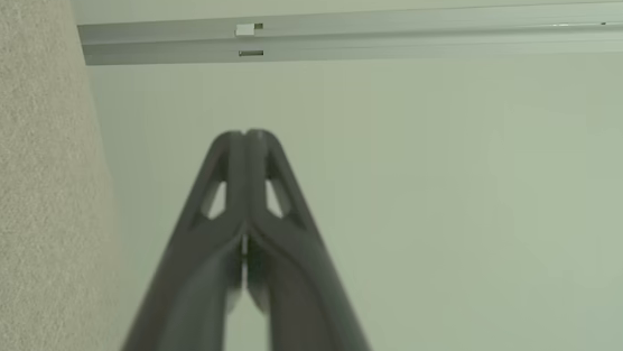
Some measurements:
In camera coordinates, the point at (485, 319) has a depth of 42.6 in.
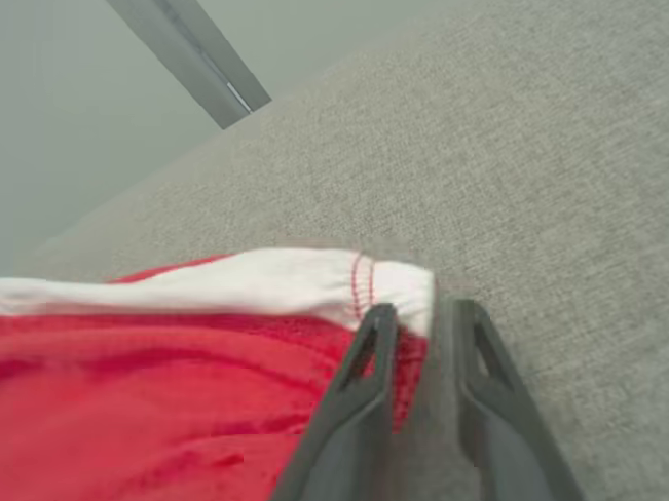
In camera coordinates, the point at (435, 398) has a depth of 4.1 in.
